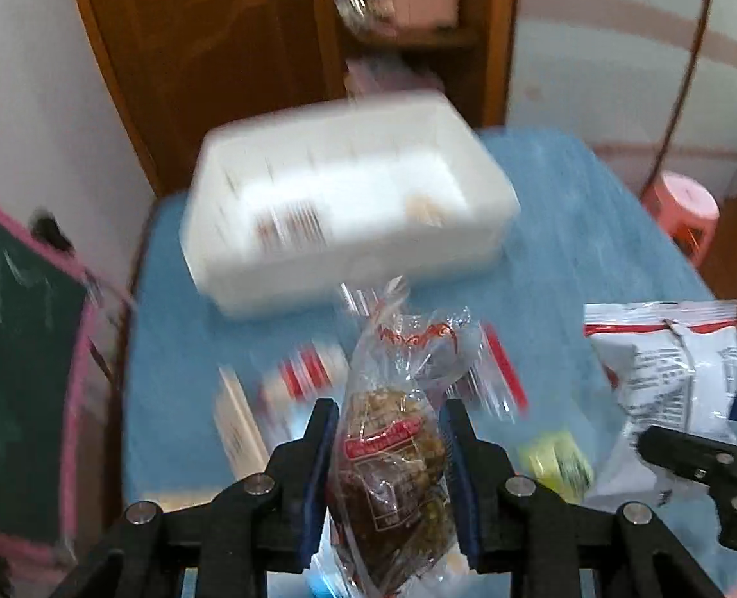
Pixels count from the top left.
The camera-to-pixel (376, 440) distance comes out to 8.9 centimeters.
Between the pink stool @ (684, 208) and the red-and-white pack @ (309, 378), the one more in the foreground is the red-and-white pack.
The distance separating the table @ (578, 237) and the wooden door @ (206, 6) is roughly 142.7 centimeters.
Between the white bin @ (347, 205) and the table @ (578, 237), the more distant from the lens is the white bin.
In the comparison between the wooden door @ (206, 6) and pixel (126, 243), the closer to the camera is the wooden door @ (206, 6).
